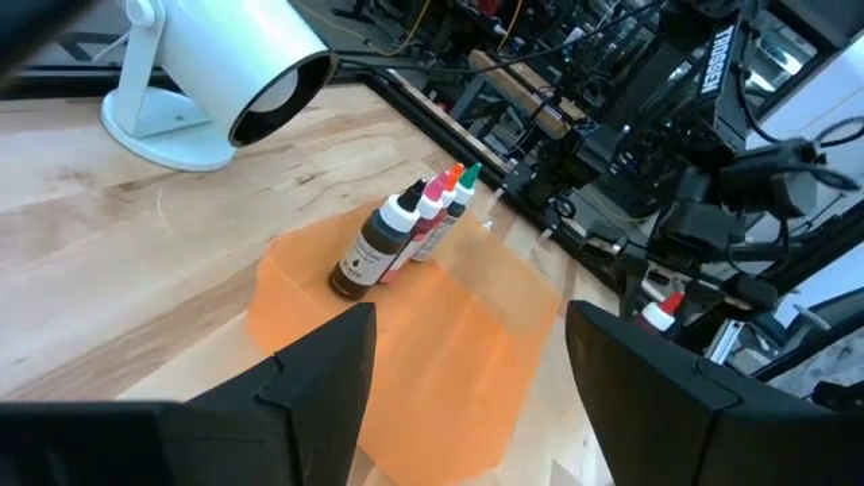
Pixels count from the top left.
If the two objects switched spots, which would shift right in the camera's view, the white cap at pixel <400, 220> or the white cylinder at pixel <247, 60>? Answer: The white cylinder
After a left-right flip of the picture, where would the white cap at pixel <400, 220> sit relative to the white cylinder at pixel <247, 60>: right or left? Answer: Left
